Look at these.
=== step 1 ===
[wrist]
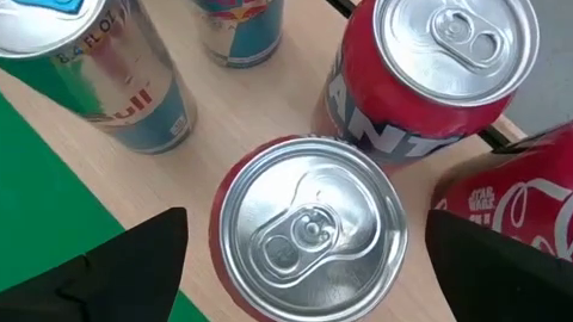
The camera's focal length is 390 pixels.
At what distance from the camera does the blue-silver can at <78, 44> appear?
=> 11.1 cm
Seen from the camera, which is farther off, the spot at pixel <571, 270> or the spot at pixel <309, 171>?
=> the spot at pixel <309, 171>
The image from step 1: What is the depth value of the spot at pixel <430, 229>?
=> 10.8 cm
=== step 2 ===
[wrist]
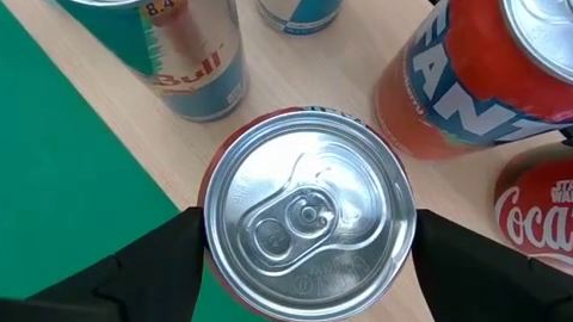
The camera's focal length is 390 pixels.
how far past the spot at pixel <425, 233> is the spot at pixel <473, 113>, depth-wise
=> 3.2 cm
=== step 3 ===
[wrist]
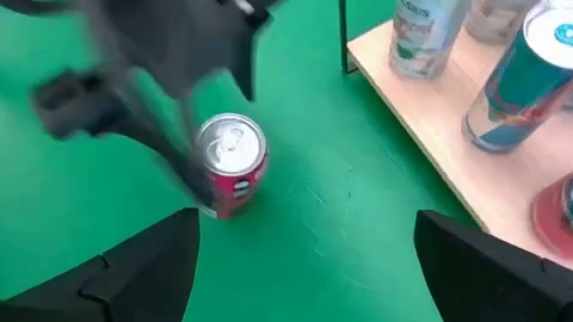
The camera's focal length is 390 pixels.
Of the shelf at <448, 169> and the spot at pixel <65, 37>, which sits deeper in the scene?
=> the spot at pixel <65, 37>
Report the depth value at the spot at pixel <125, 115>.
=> 24.0 cm
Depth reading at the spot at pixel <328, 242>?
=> 39.6 cm
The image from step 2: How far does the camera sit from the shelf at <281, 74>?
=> 23.0 cm
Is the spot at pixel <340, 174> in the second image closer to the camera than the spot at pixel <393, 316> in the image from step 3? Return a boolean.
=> true
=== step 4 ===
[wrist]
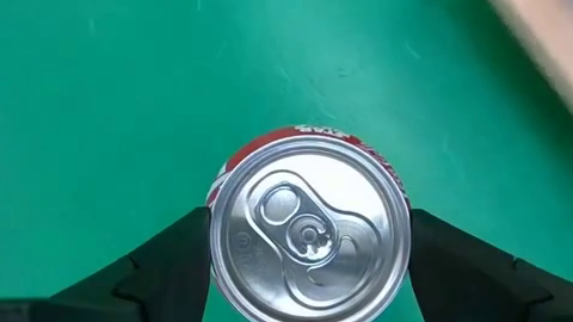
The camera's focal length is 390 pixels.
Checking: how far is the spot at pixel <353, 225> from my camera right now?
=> 10.1 cm
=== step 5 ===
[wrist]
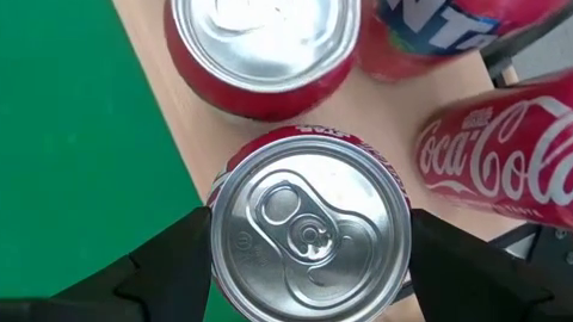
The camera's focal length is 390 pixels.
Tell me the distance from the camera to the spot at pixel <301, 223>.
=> 9.9 cm
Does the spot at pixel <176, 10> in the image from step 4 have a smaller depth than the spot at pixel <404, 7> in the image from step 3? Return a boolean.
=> true
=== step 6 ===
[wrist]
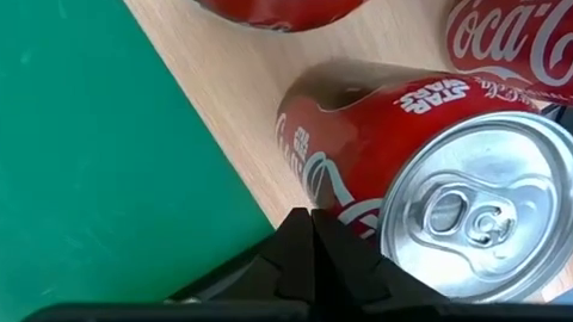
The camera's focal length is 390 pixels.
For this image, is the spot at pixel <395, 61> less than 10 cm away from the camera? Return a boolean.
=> false
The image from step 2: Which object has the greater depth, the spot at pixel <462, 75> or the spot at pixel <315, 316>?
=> the spot at pixel <462, 75>
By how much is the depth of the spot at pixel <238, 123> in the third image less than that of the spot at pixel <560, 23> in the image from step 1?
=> 90.6 cm
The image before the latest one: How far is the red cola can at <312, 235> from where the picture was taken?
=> 9.9 cm
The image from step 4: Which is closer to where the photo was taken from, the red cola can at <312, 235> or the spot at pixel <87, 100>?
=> the red cola can at <312, 235>
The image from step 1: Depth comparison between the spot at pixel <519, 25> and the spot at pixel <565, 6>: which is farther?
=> the spot at pixel <565, 6>
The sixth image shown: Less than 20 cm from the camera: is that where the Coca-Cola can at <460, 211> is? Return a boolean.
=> true
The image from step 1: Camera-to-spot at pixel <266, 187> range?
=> 11.0 cm
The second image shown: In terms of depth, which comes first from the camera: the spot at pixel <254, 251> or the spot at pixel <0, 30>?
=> the spot at pixel <254, 251>
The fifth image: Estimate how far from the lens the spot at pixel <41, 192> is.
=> 22.0 cm
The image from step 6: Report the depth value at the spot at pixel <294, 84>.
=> 18.8 cm
